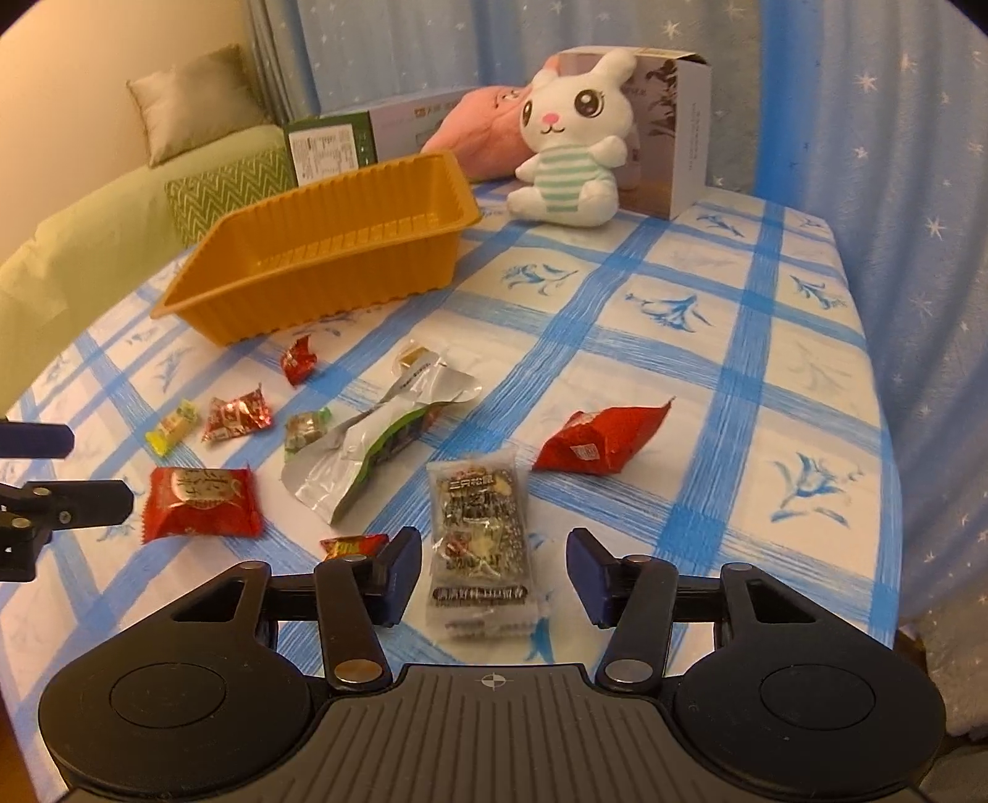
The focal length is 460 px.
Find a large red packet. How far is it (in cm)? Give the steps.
Location: (602, 441)
Opposite edges: (599, 412), (607, 474)
Apparent size = sqrt((607 - 599)^2 + (474 - 412)^2) = 63 px
True size: about 2.9 cm
Distance from the camera = focal length * true size / apparent size = 460 * 2.9 / 63 = 21.2 cm
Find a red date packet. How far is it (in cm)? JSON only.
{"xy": [186, 500], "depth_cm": 19.3}
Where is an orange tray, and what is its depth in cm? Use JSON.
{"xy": [248, 285], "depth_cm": 28.4}
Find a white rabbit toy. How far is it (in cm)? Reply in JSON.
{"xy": [578, 121], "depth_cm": 34.6}
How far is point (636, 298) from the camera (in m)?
0.325
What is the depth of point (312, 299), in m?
0.330
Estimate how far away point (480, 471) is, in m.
0.207
